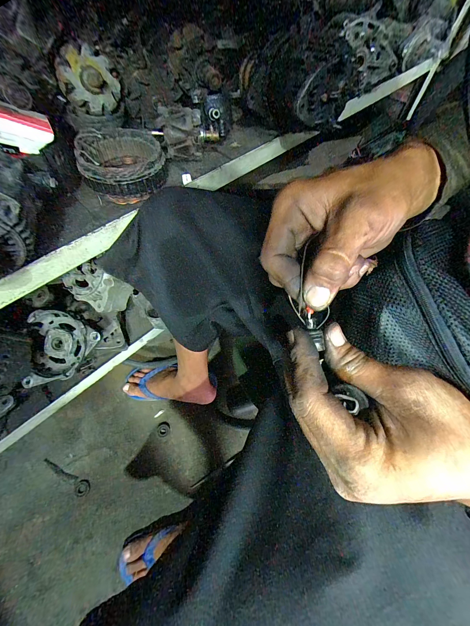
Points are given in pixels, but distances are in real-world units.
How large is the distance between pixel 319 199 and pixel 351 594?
0.25 metres

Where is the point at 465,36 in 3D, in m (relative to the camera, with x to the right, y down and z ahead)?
(0.688, -0.828, 0.775)

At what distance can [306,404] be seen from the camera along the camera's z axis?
14.3 cm

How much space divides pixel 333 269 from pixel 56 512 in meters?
0.79

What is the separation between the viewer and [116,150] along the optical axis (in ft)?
1.47

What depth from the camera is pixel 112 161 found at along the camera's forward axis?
0.46 m

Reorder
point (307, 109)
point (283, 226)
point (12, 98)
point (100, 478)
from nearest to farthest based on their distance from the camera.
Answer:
point (283, 226)
point (12, 98)
point (307, 109)
point (100, 478)

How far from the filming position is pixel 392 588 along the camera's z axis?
0.16 meters

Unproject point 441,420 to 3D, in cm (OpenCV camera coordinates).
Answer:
(10.9, 5.7, 13.7)

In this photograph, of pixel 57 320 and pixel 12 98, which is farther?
pixel 57 320

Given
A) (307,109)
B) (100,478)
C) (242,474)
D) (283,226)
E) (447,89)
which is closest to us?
(283,226)

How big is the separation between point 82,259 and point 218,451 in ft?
1.78

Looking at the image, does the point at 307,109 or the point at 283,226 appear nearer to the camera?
the point at 283,226

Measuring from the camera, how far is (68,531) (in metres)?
0.57

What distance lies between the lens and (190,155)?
1.510 feet

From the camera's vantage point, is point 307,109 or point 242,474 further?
point 307,109

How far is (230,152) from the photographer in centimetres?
52.4

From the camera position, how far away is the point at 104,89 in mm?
436

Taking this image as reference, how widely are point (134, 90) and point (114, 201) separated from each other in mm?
217

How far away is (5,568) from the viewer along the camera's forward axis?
21.29 inches

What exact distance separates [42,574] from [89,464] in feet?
0.66

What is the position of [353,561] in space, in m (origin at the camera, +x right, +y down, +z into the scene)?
(0.075, 0.158, 0.165)

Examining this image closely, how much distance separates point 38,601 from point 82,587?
0.09 meters
